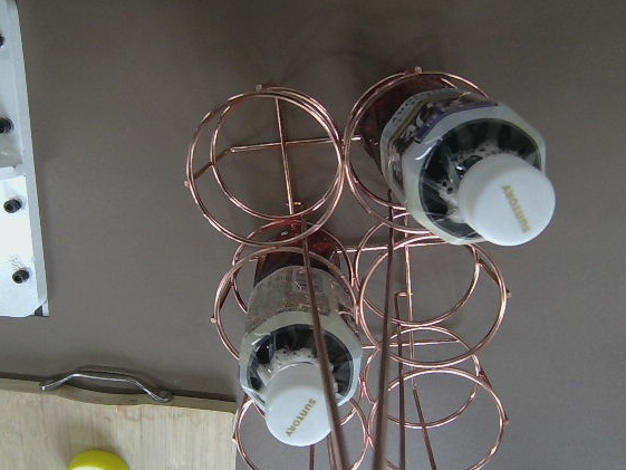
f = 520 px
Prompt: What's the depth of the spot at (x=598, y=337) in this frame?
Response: I'd estimate 17.1 in.

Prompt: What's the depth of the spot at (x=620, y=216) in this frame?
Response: I'd estimate 15.8 in.

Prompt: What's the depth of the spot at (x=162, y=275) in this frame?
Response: I'd estimate 17.0 in.

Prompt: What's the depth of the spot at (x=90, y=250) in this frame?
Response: I'd estimate 16.9 in.

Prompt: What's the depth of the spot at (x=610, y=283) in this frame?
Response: I'd estimate 16.5 in.

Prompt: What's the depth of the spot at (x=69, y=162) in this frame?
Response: I'd estimate 16.0 in.

